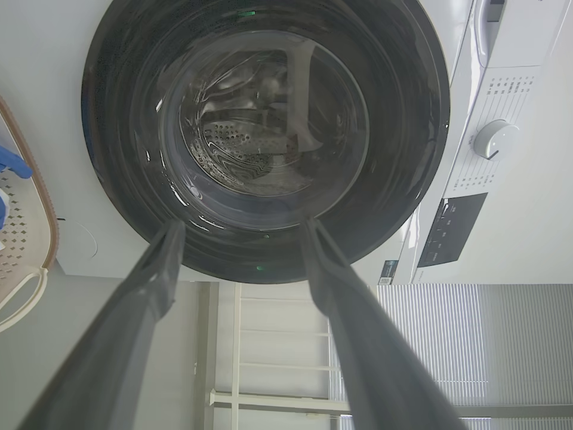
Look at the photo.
**Where in the image can you see a door?**
(412,120)

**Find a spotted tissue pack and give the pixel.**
No spotted tissue pack in this image

